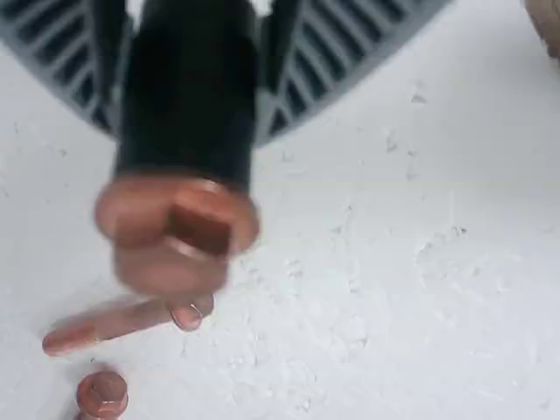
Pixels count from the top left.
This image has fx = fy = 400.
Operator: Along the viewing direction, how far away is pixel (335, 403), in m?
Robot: 0.207 metres.
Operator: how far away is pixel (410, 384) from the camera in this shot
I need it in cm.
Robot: 21.1 centimetres.
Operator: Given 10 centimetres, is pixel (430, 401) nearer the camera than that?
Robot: No.
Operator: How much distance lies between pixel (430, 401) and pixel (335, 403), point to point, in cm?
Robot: 5.0 centimetres.
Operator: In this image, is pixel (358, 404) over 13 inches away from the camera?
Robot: No.
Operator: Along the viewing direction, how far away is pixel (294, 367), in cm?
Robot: 21.4 centimetres.
